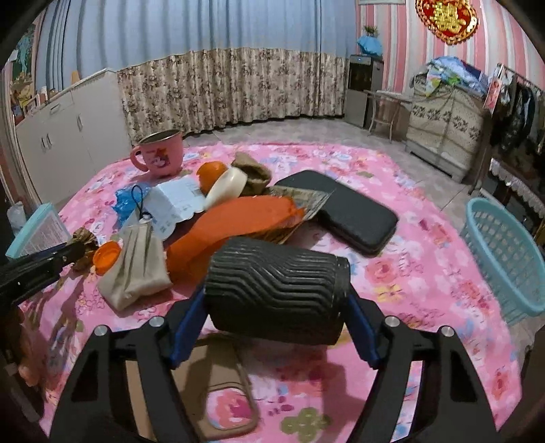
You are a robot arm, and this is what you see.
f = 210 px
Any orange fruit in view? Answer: Yes
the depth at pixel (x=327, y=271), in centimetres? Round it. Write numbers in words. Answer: Ten centimetres
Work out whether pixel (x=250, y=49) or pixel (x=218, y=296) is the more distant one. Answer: Pixel (x=250, y=49)
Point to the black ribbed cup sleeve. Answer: (x=277, y=291)
